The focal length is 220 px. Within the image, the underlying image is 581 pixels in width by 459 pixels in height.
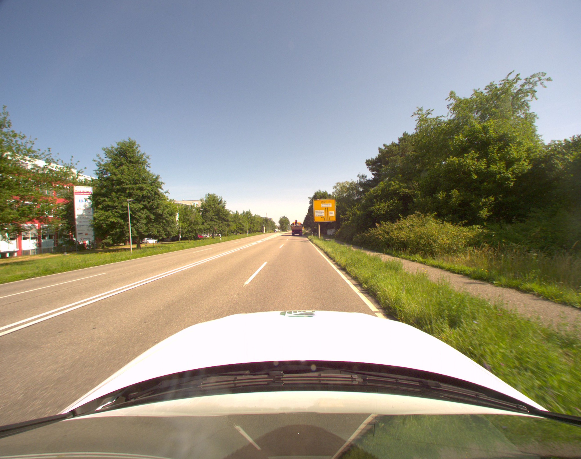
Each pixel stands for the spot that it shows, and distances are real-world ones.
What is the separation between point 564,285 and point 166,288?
9.75 metres

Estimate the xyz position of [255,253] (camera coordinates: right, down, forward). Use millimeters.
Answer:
(-2453, 1586, 13632)

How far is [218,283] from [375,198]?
66.1 feet

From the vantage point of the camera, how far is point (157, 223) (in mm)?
28350

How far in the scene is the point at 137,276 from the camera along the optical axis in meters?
7.75

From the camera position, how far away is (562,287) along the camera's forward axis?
498 cm

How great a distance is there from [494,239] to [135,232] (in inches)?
1276

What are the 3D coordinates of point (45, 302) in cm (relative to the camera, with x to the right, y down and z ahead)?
(-573, 169, 500)

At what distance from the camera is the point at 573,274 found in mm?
5568

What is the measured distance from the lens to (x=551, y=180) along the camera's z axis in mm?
12695

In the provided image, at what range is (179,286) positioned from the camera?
5.96 m

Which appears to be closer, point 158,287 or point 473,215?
point 158,287

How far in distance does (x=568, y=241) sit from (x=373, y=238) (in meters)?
8.93

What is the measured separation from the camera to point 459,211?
590 inches

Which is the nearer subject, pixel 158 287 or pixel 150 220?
pixel 158 287

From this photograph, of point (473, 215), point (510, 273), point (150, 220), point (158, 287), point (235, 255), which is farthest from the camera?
point (150, 220)

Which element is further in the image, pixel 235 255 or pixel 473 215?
pixel 473 215

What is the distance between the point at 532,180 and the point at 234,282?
18.4 meters

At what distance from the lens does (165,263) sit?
442 inches

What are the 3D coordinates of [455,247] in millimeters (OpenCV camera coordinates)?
(7356, 874, 9916)

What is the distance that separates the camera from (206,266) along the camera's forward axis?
914cm

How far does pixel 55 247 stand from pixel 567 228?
57.8 m

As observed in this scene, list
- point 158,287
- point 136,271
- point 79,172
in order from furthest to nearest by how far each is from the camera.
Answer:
1. point 79,172
2. point 136,271
3. point 158,287
